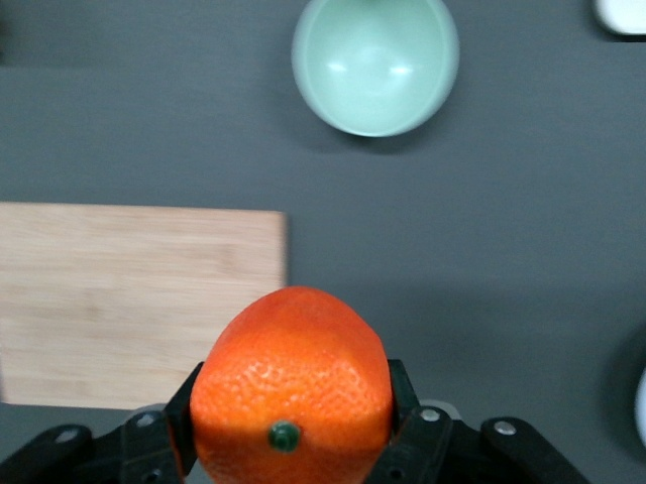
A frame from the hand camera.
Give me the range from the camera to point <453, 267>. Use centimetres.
42.6 cm
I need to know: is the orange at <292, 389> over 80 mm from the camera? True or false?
True
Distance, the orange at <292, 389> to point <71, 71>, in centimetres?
43.6 cm
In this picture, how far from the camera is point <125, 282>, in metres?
0.424 m
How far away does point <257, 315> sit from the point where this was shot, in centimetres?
14.1 cm
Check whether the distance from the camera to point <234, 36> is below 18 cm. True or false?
False
